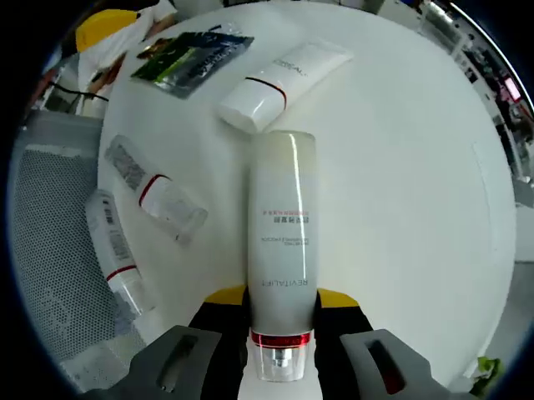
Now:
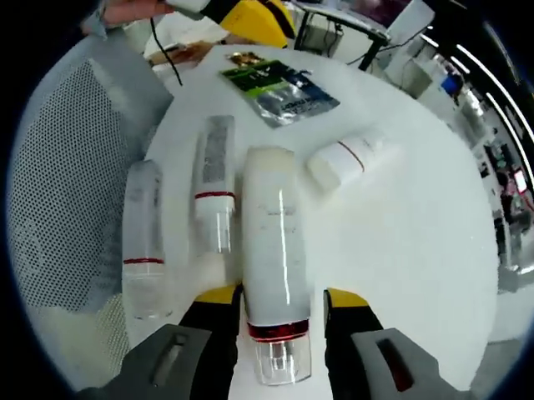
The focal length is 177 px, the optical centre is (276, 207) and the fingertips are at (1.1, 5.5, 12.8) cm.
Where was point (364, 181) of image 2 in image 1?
[293, 108]
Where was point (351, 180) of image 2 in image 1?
[269, 115]
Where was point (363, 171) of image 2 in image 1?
[285, 99]
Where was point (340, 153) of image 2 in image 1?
[250, 90]
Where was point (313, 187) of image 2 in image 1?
[237, 137]
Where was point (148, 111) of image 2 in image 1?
[89, 142]
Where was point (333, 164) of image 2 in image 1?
[241, 106]
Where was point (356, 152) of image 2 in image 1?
[271, 79]
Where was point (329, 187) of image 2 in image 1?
[252, 132]
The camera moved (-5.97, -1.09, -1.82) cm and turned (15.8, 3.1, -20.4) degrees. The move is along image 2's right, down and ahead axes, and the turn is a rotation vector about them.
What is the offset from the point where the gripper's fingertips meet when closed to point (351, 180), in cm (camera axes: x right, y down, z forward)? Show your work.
In image 1: (269, 115)
Lens distortion: small
Corrected for the turn = (269, 115) rotated by (-15.8, -3.1, 20.4) degrees = (282, 171)
Parallax in x = 282 - 351 = -69 px
Pixels from centre = 282 - 276 = 6 px
Depth = (focal length * move right - pixels from centre * move ahead) / parallax = (177 * (-5.97) - 6 * (-1.82)) / (-69) = (-1056.69 - (-10.92)) / (-69) = -1045.77 / (-69) = 15.2 cm
Right of the camera ≈ 6.9 cm
Down from the camera ≈ -2.5 cm
Offset = (right, down, depth) - fingertips = (6.9, -2.5, 15.2) - (1.1, 5.5, 12.8) = (5.8, -8.0, 2.4) cm
Between the fingers? no
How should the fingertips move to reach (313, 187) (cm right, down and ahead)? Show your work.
In image 1: (237, 137)
Lens distortion: small
Corrected for the turn = (237, 137) rotated by (-15.8, -3.1, 20.4) degrees = (247, 178)
Parallax in x = 247 - 313 = -66 px
Pixels from centre = 247 - 276 = -29 px
Depth = (focal length * move right - pixels from centre * move ahead) / parallax = (177 * (-5.97) - (-29) * (-1.82)) / (-66) = (-1056.69 - 52.78) / (-66) = -1109.47 / (-66) = 16.8 cm
Right of the camera = (x - centre x) * depth / focal length = (313 - 276) * 16.8 / 177 = 3.5 cm
Down from the camera = (y - centre y) * depth / focal length = (187 - 207) * 16.8 / 177 = -1.9 cm
Offset = (right, down, depth) - fingertips = (3.5, -1.9, 16.8) - (1.1, 5.5, 12.8) = (2.4, -7.4, 4.0) cm
Between the fingers? no
